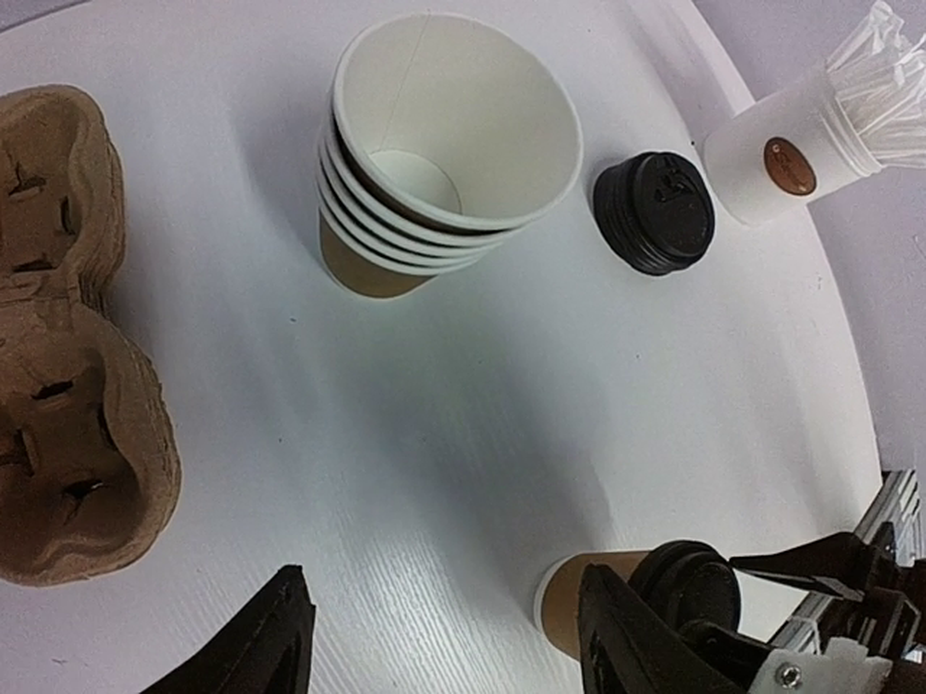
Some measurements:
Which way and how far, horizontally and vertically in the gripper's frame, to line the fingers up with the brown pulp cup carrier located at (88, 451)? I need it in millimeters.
Left: 161 millimeters, down: 33 millimeters
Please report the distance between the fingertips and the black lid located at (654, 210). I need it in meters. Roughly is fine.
0.30 meters
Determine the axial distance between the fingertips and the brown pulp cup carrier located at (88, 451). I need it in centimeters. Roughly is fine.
7 centimeters
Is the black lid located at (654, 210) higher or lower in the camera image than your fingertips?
Higher
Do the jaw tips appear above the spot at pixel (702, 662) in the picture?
Yes
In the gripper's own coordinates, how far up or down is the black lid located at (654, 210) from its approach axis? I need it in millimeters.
Up: 34 millimeters
